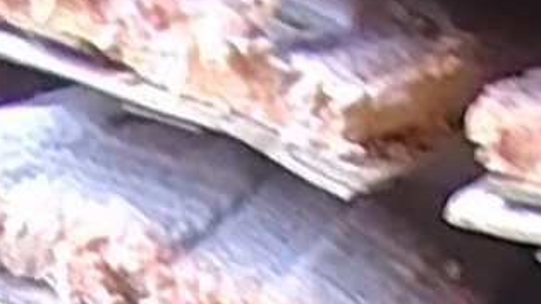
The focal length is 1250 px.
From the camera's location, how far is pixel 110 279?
1.336 ft

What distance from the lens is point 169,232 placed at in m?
0.420

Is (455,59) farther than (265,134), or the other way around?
(455,59)

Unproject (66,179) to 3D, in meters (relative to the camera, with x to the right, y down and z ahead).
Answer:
(-0.071, 0.009, 0.438)

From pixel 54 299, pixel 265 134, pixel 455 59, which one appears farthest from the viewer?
pixel 54 299

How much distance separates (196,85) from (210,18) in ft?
0.068

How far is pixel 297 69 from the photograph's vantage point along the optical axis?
34.6 centimetres

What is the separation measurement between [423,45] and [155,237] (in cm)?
10.8

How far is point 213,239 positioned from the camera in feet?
1.406

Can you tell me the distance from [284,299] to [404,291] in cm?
5.0

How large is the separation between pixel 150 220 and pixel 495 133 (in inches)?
5.30

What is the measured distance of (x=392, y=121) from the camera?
1.162 feet

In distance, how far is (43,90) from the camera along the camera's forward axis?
507mm

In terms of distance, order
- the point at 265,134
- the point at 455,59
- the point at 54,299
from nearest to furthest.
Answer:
the point at 265,134 → the point at 455,59 → the point at 54,299

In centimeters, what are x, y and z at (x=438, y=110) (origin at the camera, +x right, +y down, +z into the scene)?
(5.1, -1.3, 37.8)

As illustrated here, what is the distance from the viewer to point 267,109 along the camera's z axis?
0.352m

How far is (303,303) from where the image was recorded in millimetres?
401

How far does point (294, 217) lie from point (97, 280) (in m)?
0.080

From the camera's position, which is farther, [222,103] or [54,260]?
[54,260]

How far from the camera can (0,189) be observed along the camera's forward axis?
1.381ft

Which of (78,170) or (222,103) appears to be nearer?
(222,103)

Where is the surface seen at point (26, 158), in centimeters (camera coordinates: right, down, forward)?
(-8.6, 0.2, 44.6)

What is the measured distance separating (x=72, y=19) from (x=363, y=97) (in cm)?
9.2
